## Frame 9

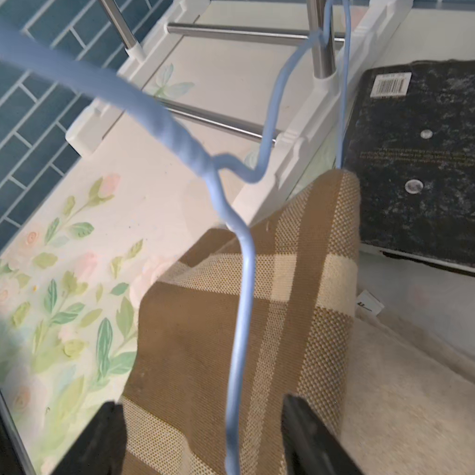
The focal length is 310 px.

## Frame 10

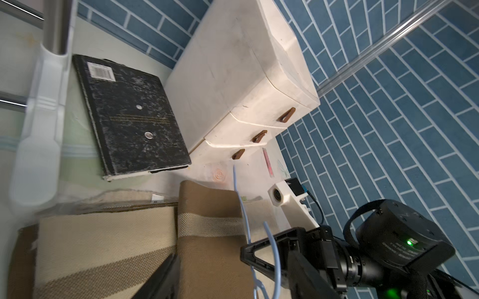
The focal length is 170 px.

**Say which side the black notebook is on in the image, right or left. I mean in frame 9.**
right

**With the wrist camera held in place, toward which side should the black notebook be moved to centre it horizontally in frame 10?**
right

